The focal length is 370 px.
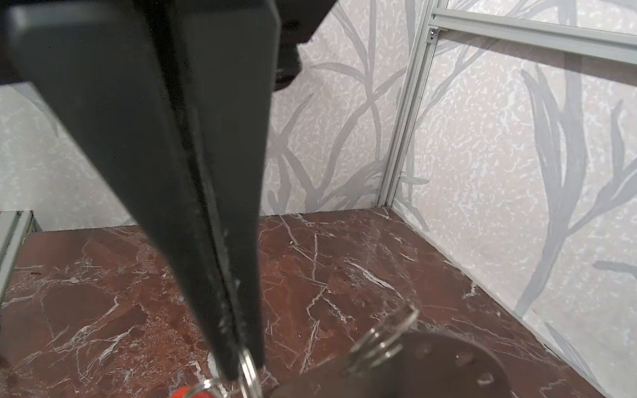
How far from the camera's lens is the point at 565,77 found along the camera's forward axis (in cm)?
56.7

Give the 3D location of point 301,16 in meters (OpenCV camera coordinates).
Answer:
(-0.005, -0.048, 0.107)

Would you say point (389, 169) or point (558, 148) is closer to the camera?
point (558, 148)

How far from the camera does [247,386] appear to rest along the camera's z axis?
0.087 m

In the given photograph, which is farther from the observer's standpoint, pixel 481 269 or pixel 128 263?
pixel 481 269

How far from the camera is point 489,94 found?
0.682 meters

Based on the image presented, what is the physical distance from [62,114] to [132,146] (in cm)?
1.1

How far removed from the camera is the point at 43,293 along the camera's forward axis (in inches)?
18.72

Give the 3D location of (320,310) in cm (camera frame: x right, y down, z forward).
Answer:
(0.3, 15.5, 53.5)

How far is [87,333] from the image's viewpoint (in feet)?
1.419

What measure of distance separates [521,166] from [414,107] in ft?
0.917

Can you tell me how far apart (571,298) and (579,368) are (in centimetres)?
9.7

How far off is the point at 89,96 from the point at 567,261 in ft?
2.189

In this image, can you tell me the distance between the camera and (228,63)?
0.072m

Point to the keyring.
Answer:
[251,381]

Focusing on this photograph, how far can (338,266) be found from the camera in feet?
2.110

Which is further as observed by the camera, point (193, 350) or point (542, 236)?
point (542, 236)

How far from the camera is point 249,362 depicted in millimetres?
87
